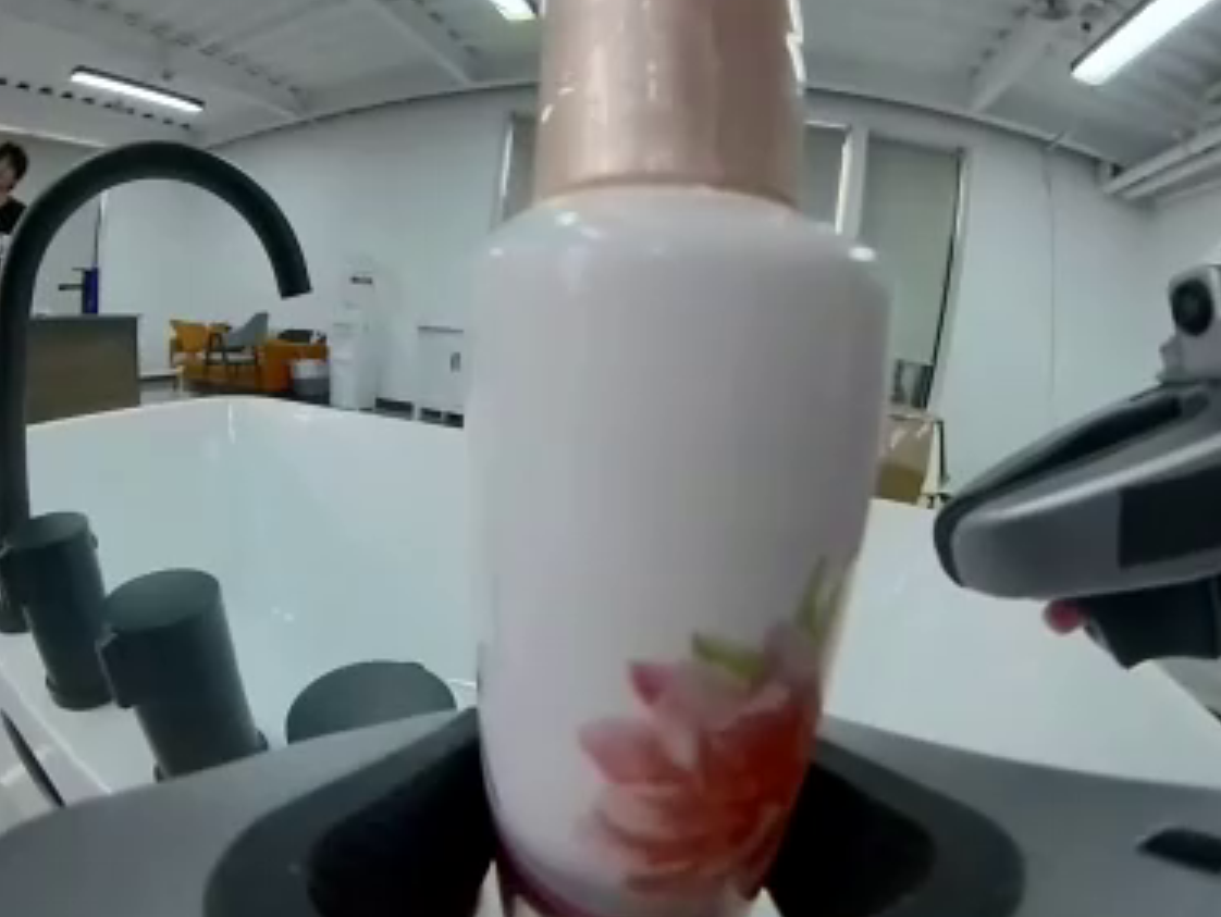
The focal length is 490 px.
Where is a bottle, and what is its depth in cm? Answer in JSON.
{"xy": [680, 344], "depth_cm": 4.6}
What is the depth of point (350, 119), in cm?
379.7
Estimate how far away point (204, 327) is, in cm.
413.4
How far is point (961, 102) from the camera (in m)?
2.581
